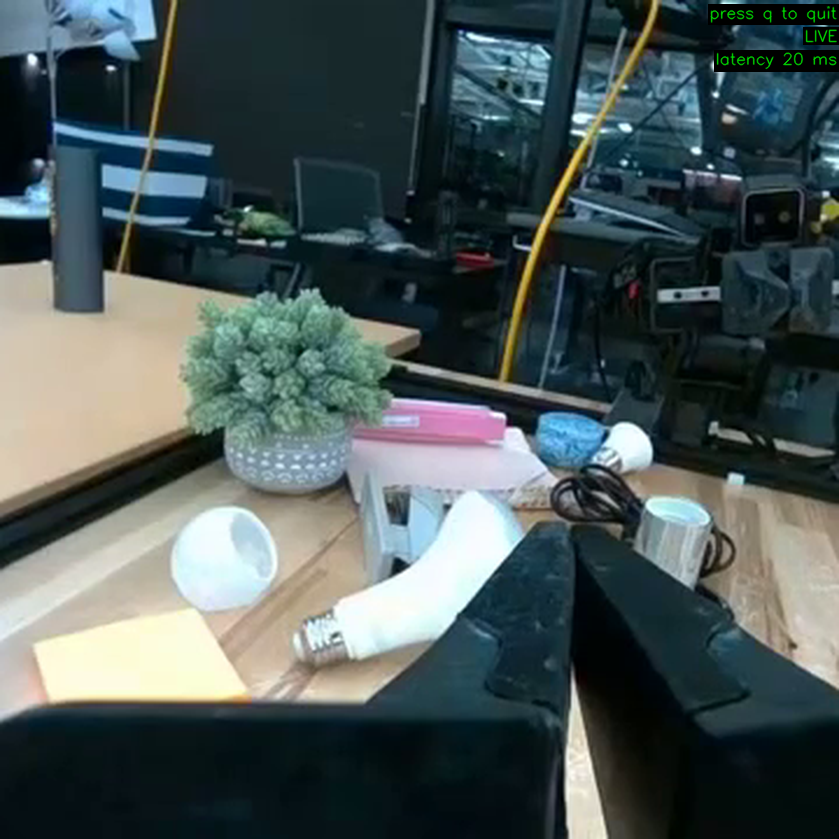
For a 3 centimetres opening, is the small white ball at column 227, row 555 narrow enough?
no
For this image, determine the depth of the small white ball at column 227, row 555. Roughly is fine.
41 centimetres
